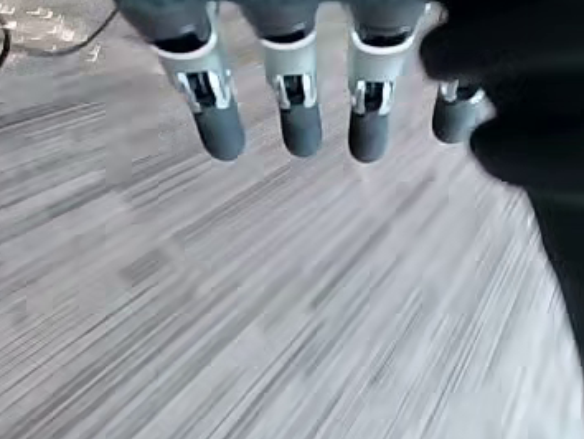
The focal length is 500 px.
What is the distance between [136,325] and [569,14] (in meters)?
0.65

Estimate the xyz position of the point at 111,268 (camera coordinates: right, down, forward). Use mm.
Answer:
(-228, 61, 656)

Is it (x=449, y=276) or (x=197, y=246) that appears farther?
(x=449, y=276)

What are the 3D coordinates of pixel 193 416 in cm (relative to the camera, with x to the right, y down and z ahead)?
(-12.0, 24.4, 64.2)

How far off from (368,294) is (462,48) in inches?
33.26

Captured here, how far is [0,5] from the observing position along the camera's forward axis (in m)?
0.72

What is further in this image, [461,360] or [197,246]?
[461,360]

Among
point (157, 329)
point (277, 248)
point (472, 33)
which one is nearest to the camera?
point (472, 33)

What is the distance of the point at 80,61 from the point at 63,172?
0.19 metres

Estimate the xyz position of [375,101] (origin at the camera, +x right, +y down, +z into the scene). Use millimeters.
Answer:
(27, -38, 157)

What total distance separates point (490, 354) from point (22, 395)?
818 millimetres

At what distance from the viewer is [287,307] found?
78.6 cm

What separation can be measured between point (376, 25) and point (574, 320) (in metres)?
0.09

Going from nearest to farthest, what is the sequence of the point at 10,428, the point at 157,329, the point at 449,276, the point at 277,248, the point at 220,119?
the point at 220,119 → the point at 10,428 → the point at 157,329 → the point at 277,248 → the point at 449,276

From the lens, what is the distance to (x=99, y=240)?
2.174 feet

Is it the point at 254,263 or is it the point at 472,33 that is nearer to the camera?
the point at 472,33

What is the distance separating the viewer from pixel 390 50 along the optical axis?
137mm

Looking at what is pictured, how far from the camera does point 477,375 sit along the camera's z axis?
947mm

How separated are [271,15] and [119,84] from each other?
0.72 m

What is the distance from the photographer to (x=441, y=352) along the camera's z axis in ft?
3.02

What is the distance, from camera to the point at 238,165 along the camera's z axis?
33.06 inches

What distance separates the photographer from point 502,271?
1.12m

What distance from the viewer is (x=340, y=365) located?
0.80m
